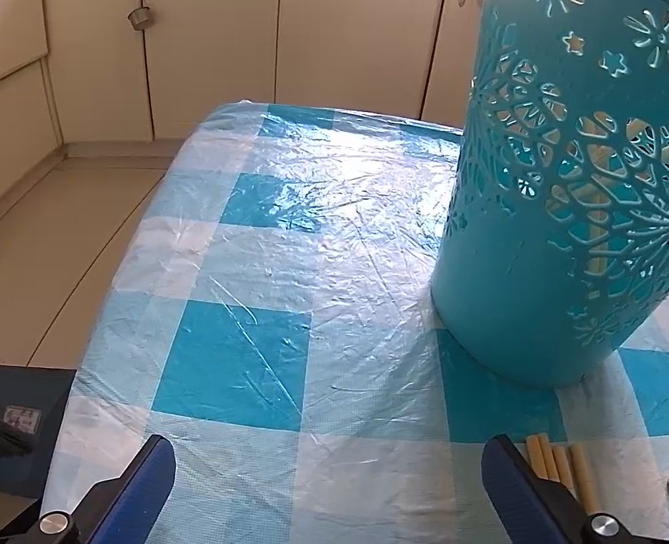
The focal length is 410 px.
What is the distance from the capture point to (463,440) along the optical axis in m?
0.135

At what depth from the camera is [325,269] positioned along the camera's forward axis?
194mm

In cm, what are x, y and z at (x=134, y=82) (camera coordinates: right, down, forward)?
(-54.5, -55.0, 94.8)

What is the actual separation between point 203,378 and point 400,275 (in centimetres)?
10.5

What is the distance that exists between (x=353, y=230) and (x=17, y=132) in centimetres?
119.4

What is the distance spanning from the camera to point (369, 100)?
94.3 cm

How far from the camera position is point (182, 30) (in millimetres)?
847

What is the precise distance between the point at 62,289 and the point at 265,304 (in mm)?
774

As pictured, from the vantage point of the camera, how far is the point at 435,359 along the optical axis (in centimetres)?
16.2

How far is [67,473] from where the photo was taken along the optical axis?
104 millimetres

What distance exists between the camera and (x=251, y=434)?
12.8cm

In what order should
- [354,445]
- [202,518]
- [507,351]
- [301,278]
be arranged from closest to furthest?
1. [202,518]
2. [354,445]
3. [507,351]
4. [301,278]

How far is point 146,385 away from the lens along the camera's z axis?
0.445ft

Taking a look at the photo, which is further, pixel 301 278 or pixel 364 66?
pixel 364 66

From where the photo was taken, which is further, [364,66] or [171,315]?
[364,66]

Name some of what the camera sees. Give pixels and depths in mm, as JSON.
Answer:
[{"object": "blue-and-white checked table", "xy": [302, 268], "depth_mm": 193}, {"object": "tall teal cut-out basket", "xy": [600, 177], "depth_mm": 91}]

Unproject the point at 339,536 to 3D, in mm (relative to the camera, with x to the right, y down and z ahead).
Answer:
(2, 80, 105)

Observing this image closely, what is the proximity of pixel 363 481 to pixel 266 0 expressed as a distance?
3.259 ft
